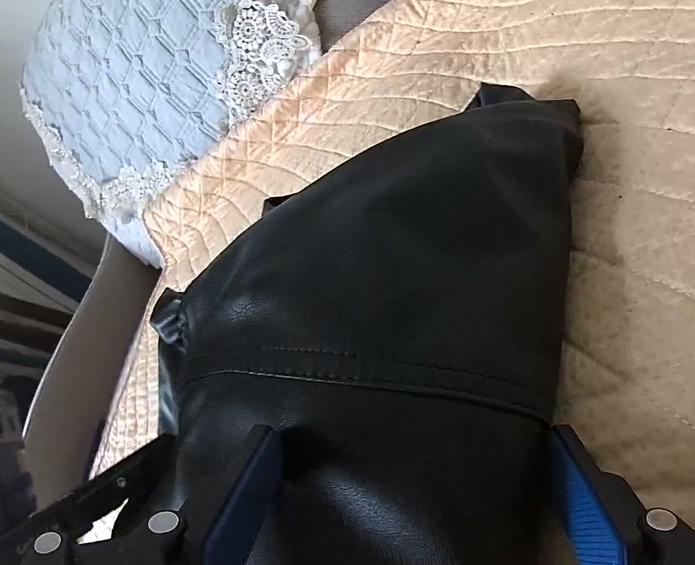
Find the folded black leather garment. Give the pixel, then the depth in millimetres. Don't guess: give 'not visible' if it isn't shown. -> column 396, row 286, 120 mm
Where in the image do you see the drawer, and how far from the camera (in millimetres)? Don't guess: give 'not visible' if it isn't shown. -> not visible
